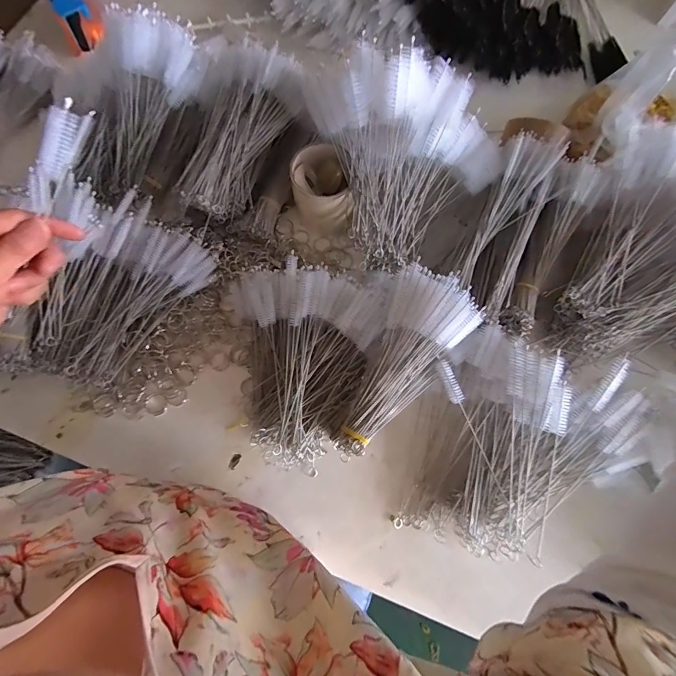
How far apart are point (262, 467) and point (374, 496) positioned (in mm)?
133

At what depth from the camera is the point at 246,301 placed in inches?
17.19

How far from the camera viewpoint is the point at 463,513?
0.388 metres

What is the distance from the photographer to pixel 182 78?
44.0cm

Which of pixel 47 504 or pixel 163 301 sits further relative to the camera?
pixel 163 301

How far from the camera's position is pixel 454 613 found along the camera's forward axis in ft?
1.209

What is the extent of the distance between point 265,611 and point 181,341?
0.322 meters

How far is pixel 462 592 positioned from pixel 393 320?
0.954 feet

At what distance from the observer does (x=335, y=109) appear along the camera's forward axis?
0.380m

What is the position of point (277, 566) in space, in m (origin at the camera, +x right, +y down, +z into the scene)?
(-0.043, 0.163, 0.257)

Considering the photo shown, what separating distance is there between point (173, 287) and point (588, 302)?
1.610 feet

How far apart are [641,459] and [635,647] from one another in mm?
248

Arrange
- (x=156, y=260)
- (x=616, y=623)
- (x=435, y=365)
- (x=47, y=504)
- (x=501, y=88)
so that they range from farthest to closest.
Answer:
1. (x=501, y=88)
2. (x=156, y=260)
3. (x=435, y=365)
4. (x=47, y=504)
5. (x=616, y=623)

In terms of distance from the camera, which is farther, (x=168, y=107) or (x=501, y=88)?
(x=501, y=88)

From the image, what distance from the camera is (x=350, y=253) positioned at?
501mm

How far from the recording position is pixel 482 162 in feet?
1.444

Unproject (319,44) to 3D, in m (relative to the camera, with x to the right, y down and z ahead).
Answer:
(-0.030, -0.468, 0.577)

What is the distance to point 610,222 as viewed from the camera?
414 mm

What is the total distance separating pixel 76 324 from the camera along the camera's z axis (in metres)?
0.434

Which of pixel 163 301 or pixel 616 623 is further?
pixel 163 301

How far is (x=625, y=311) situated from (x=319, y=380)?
0.358 meters

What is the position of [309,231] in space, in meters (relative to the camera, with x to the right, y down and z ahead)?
(-0.040, -0.148, 0.504)

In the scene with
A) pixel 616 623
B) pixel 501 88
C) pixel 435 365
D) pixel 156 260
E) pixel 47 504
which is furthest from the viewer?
pixel 501 88
